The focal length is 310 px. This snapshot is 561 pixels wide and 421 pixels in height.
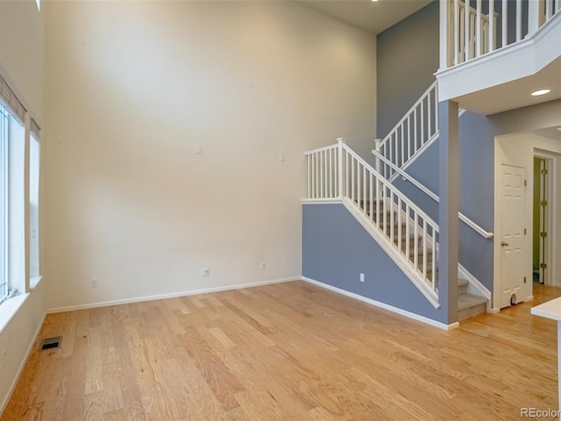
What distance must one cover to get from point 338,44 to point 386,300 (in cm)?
492

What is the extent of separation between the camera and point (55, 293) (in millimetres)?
3769

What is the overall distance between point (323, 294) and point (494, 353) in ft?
7.21

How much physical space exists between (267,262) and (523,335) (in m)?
3.40

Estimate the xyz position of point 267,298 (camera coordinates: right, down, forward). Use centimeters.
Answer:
(-20, 127, 443)

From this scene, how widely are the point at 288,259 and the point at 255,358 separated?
111 inches

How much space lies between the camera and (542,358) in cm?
275

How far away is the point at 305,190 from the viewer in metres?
5.64

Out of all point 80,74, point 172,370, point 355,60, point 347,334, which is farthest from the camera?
point 355,60

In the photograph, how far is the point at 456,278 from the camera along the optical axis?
136 inches

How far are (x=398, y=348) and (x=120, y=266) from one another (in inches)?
139

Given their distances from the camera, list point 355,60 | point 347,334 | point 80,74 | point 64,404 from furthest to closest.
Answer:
1. point 355,60
2. point 80,74
3. point 347,334
4. point 64,404

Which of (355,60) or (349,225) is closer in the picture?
(349,225)

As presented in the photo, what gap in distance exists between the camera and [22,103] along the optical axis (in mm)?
2529

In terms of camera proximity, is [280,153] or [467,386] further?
[280,153]

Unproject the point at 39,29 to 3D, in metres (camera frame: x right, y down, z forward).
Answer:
(-2.65, -1.98, 3.29)

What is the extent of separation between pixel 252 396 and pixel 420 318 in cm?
230

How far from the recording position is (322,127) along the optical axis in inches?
233

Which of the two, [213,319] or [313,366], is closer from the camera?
[313,366]

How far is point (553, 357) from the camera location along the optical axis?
2767mm

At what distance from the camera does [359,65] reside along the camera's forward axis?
21.3ft

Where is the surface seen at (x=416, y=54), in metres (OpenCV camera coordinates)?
(2.59, -2.98, 6.03)

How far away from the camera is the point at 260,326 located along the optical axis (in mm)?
3421
